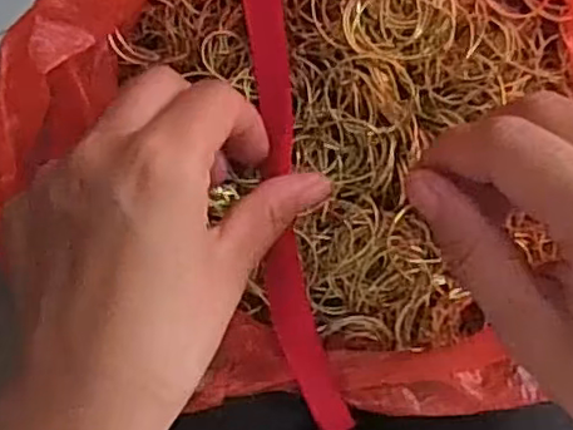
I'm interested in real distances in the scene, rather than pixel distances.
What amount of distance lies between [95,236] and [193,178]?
0.107 feet

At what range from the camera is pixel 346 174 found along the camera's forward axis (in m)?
0.30

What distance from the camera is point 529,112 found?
0.23 m

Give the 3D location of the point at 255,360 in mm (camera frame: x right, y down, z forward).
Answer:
(-12, 56, 300)

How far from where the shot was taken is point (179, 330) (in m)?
0.22

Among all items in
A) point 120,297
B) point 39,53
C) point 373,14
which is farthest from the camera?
point 373,14

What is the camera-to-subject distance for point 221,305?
0.24 metres

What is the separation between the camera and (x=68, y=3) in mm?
245

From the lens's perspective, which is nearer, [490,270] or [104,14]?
[490,270]

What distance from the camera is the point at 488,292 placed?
0.743ft

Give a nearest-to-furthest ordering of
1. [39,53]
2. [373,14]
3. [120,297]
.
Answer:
1. [120,297]
2. [39,53]
3. [373,14]

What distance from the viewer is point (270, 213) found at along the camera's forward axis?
0.26m

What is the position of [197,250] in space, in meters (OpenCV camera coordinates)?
(-0.026, 0.010, 0.226)

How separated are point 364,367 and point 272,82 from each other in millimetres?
119

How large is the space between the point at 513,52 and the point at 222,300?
0.468ft

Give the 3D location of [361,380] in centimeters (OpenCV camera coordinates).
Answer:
(3.0, 6.5, 31.1)

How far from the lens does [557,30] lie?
28.7 cm

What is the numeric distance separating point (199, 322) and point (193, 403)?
73 mm

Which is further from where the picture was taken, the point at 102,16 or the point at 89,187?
the point at 102,16

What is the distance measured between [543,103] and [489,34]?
67 mm

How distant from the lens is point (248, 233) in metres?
0.25

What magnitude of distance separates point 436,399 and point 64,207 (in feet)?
0.56

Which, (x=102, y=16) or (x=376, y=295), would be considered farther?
(x=376, y=295)
